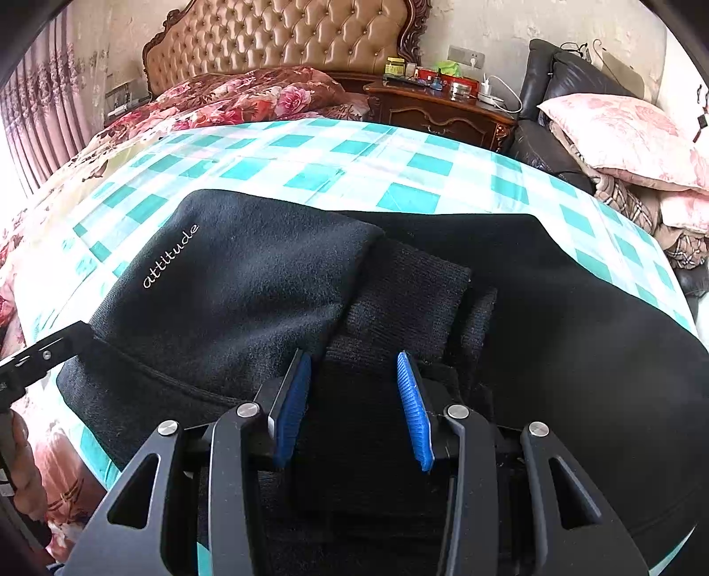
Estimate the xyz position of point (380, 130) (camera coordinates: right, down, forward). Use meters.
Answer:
(0.043, -0.292, 0.420)

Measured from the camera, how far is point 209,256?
0.528 feet

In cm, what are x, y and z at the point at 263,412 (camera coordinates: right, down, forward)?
(-2.8, 3.6, 7.4)

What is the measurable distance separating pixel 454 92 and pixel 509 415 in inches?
45.97

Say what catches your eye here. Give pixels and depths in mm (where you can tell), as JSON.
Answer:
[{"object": "tufted headboard", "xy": [288, 40]}, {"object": "green-checked bedsheet", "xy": [319, 173], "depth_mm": 306}, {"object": "floral quilt", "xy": [248, 97], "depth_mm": 685}, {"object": "dark nightstand", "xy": [438, 110], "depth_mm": 802}]

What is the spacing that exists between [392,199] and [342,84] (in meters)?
1.249

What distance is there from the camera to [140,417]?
0.099 m

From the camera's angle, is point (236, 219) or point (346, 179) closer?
point (236, 219)

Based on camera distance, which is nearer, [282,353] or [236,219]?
[282,353]

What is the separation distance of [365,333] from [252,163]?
0.327 m

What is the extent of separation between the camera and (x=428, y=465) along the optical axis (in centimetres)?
6.1

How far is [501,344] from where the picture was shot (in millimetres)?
150

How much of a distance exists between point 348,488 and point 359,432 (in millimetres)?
27

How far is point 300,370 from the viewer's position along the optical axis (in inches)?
4.05

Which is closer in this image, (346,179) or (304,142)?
(346,179)

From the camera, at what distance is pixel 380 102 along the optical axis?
0.840 m

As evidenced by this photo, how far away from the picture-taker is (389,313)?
13.9 centimetres

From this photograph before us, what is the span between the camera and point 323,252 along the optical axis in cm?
15.1
